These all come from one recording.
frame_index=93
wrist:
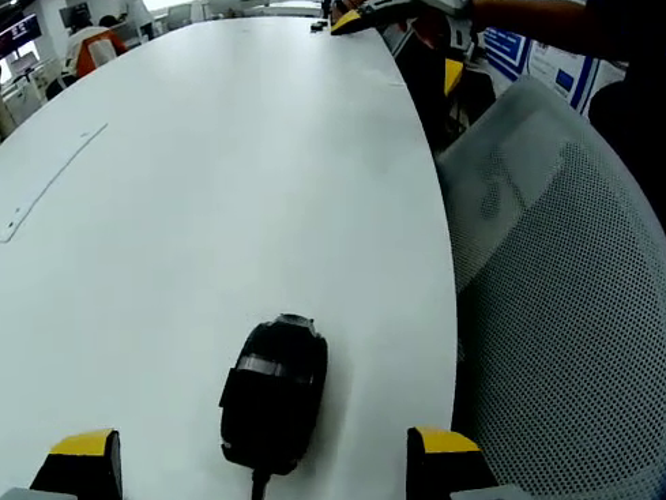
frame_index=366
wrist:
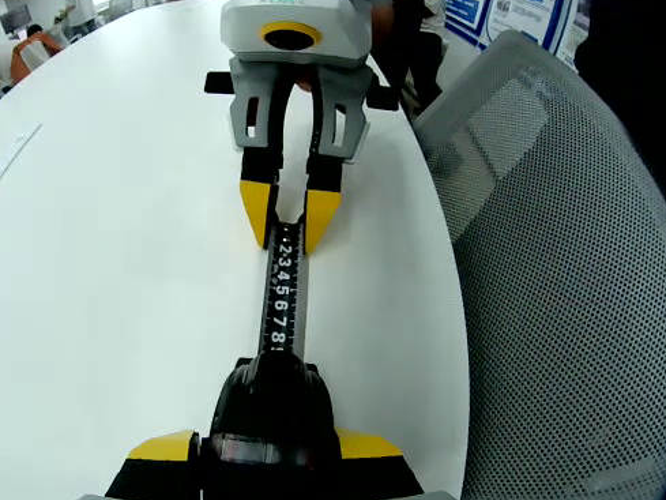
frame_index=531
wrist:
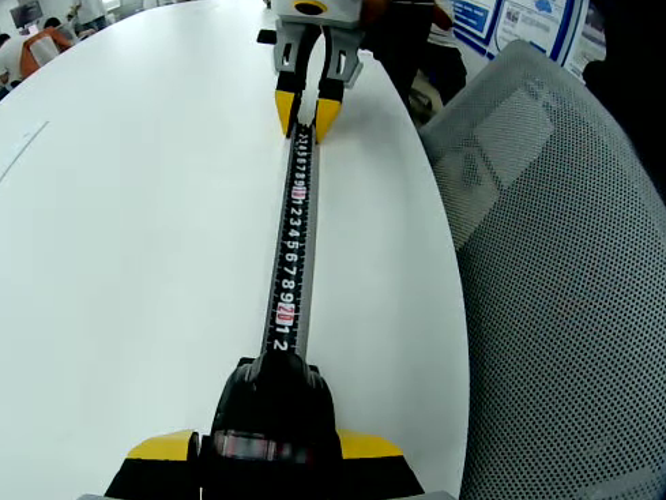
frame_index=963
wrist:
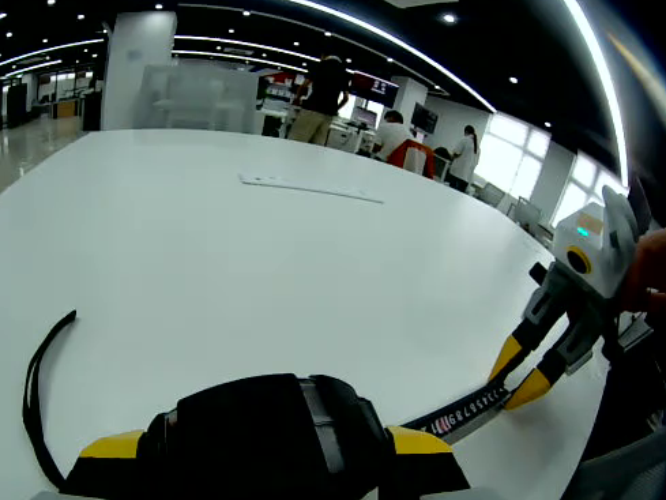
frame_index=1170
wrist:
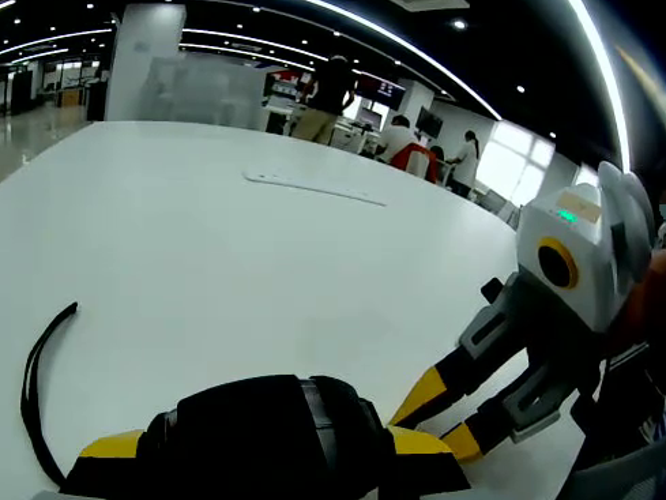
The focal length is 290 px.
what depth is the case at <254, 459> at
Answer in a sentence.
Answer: The case at <254, 459> appears at a camera distance of 5.4 cm.
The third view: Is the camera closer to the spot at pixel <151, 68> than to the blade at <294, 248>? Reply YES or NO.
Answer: NO
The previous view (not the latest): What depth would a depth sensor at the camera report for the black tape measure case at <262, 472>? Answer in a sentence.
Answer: The black tape measure case at <262, 472> appears at a camera distance of 5.1 cm.
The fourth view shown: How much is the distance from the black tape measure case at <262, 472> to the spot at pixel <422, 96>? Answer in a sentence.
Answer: Measured in 3D, the distance from the black tape measure case at <262, 472> to the spot at pixel <422, 96> is 762.5 cm.
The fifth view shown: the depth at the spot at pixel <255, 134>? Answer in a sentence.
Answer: The distance between the camera and the spot at pixel <255, 134> comes out to 91.4 cm.
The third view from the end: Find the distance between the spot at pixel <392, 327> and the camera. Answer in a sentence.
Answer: The spot at pixel <392, 327> lies at roughly 19.4 cm from the camera.
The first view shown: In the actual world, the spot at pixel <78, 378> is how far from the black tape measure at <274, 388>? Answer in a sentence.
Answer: The Euclidean distance from the spot at pixel <78, 378> to the black tape measure at <274, 388> measures 19.6 cm.
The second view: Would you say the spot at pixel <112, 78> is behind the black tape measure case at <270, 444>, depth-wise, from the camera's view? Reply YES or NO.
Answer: YES
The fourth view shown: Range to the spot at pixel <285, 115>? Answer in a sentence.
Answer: The camera sees the spot at pixel <285, 115> at a depth of 324.6 cm.
